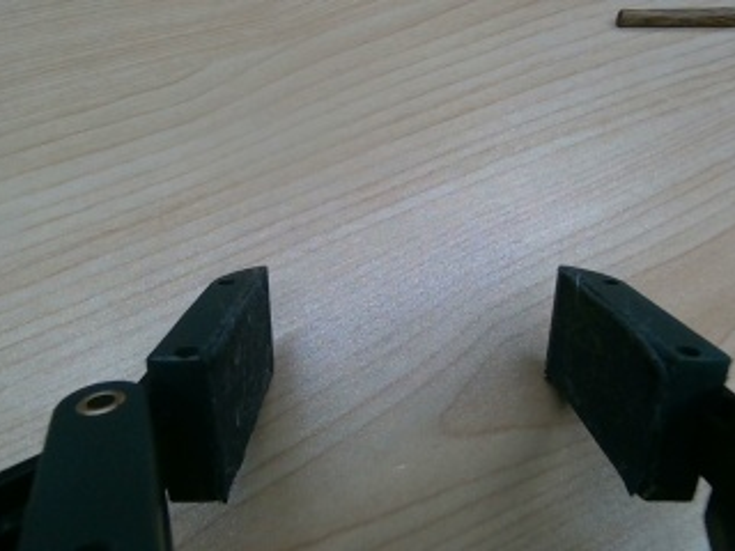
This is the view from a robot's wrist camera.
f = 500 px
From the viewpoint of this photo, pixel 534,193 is 0.13 metres away.
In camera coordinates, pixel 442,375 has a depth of 0.11 metres.
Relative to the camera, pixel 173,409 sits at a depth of 0.06 metres.
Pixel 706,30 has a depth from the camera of 0.17 metres.
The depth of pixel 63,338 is 0.11 metres.
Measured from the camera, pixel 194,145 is 0.14 metres away.
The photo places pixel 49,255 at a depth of 0.12 metres.
